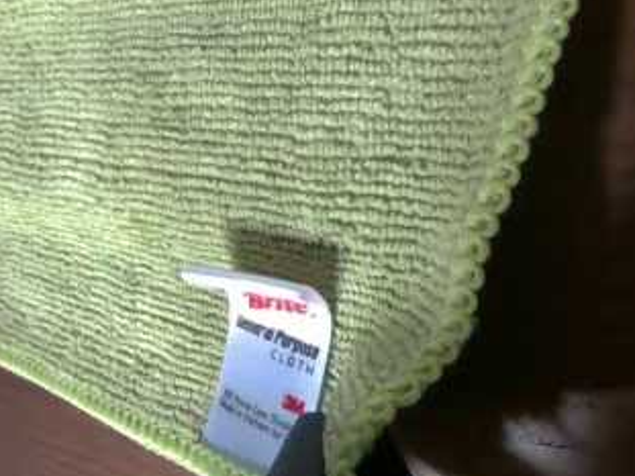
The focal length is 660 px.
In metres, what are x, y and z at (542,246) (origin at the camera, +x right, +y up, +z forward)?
(0.028, -0.001, 0.082)

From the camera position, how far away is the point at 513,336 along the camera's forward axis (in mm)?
86

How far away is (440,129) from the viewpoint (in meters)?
0.085

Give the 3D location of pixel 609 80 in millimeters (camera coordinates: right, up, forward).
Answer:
(33, 18, 74)

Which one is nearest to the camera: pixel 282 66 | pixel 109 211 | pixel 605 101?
pixel 605 101

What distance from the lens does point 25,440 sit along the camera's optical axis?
0.172m

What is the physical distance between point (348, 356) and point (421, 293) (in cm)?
1.6

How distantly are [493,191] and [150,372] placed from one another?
0.076 m

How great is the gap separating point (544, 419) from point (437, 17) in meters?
0.054

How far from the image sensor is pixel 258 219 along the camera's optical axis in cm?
10.5

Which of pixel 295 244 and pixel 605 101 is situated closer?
pixel 605 101

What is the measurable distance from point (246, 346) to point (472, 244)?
1.74 inches

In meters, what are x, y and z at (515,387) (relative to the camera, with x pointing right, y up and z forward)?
(0.026, -0.020, 0.088)

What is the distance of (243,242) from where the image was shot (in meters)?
0.107

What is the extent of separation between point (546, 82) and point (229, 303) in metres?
0.061

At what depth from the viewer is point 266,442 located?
109 mm

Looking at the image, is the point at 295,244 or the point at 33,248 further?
the point at 33,248

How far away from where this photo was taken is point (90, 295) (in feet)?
0.439

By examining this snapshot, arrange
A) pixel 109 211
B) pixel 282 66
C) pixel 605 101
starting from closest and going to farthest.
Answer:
1. pixel 605 101
2. pixel 282 66
3. pixel 109 211

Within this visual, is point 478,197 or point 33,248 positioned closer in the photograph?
point 478,197

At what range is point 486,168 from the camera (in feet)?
0.268

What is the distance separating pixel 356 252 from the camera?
0.095 m

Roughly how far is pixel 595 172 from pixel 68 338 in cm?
10.9
